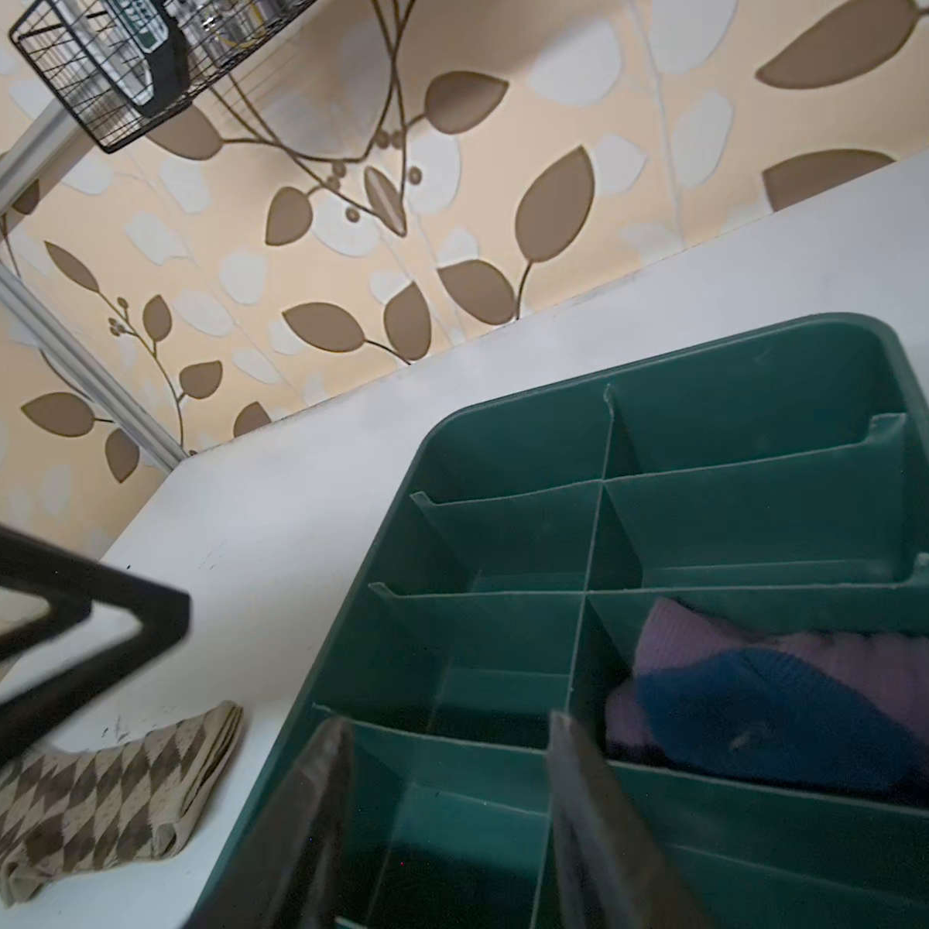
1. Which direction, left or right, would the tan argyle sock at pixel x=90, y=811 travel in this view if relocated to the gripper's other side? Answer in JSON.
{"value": "right"}
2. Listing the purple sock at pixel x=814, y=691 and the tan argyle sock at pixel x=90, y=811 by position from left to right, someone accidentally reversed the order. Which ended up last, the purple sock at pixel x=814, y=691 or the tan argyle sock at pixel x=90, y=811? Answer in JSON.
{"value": "the tan argyle sock"}
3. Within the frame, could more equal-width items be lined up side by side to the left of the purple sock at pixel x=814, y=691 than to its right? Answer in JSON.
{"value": "yes"}
